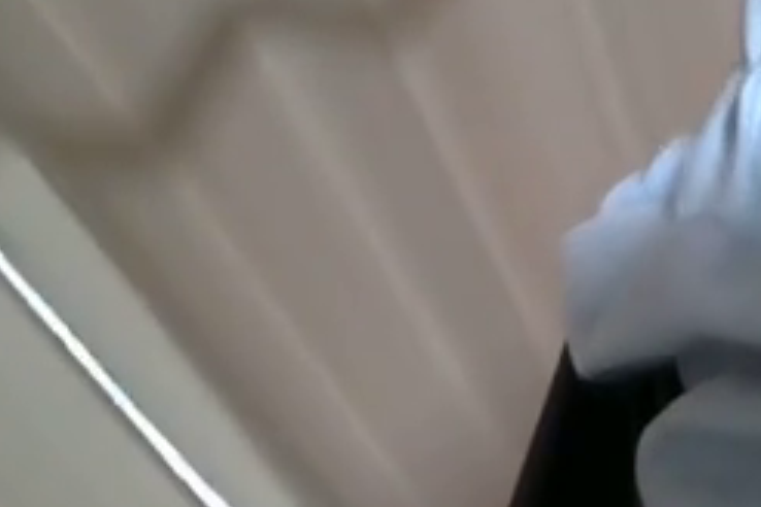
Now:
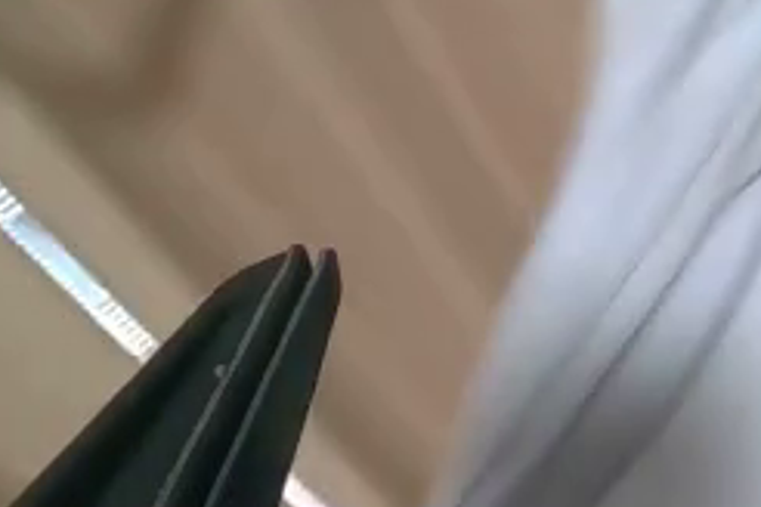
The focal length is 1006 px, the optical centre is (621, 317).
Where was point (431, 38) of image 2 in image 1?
[442, 114]
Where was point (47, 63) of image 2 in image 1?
[65, 117]
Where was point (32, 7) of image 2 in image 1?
[57, 63]
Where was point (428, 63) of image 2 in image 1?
[436, 137]
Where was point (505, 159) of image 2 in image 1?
[500, 231]
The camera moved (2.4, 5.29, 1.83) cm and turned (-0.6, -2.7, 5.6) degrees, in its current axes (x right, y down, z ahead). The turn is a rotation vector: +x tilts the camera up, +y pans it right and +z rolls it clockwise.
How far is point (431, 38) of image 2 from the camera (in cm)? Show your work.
Match in image 1: (442, 114)
Lens distortion: small
With the camera's turn undone = (442, 114) rotated by (0.6, 2.7, -5.6) degrees = (471, 121)
Disparity in y = 121 - 38 = 83 px
Pixels from centre = 121 - 317 = -196 px
Depth = (focal length * move down - pixels from centre * move ahead) / disparity = (1006 * 5.29 - (-196) * 1.83) / 83 = (5321.74 - (-358.68)) / 83 = 5680.42 / 83 = 68.4 cm
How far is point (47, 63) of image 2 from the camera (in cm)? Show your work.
Match in image 1: (65, 117)
Lens distortion: small
With the camera's turn undone = (65, 117) rotated by (0.6, 2.7, -5.6) degrees = (108, 163)
Disparity in y = 163 - 63 = 100 px
Pixels from centre = 163 - 317 = -154 px
Depth = (focal length * move down - pixels from centre * move ahead) / disparity = (1006 * 5.29 - (-154) * 1.83) / 100 = (5321.74 - (-281.82)) / 100 = 5603.56 / 100 = 56.0 cm
